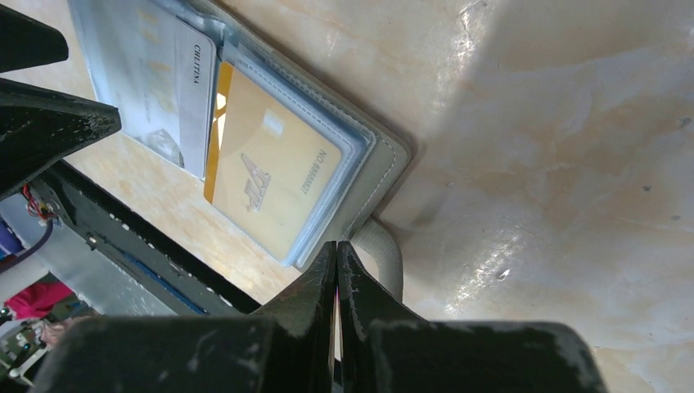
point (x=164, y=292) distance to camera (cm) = 37.4
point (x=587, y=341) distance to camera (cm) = 12.5
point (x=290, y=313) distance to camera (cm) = 7.6
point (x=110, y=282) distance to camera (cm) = 50.3
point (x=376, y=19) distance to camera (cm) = 9.9
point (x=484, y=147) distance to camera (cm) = 10.4
